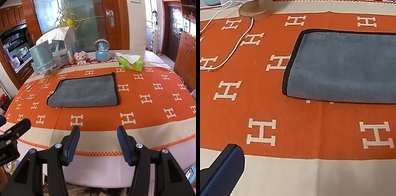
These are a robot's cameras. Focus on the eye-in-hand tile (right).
[request] What distance is the grey towel at (369, 67) from the camera at, in inches?
[reply] 14.3
[request] Looking at this photo, what's the depth of the spot at (357, 65), in inches?
[reply] 14.7
[request] In three-dimensional space, how far apart are the spot at (266, 40) and the grey towel at (369, 67), in inches?
[reply] 9.3
[request] Which is nearer to us in this shot, the spot at (206, 46) or the spot at (367, 73)?
[reply] spot at (367, 73)
[request] What's the distance from my viewpoint to the spot at (244, 112), in inches?
[reply] 13.9
[request] which is deeper the spot at (292, 93) or the spot at (266, 40)
[reply] spot at (266, 40)
